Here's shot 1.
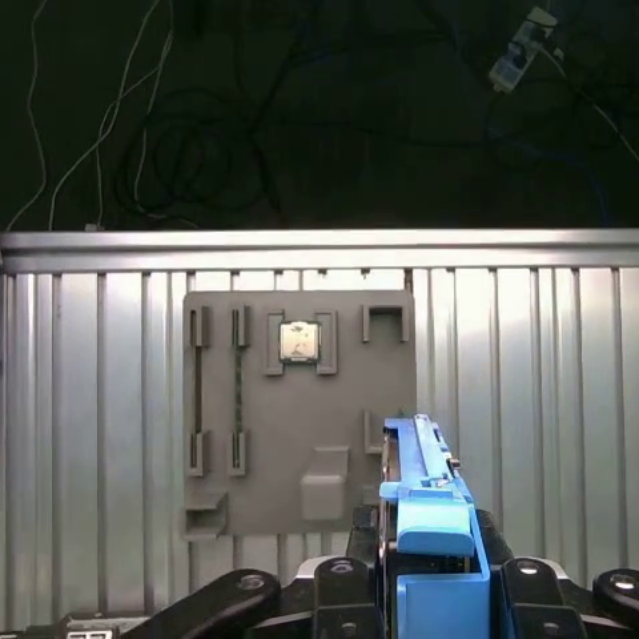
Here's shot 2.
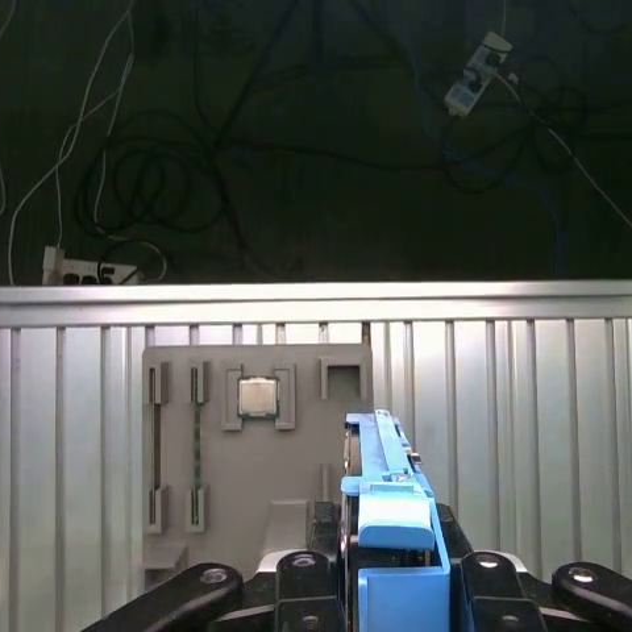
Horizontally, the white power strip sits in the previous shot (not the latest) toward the right.
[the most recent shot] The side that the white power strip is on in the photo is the left.
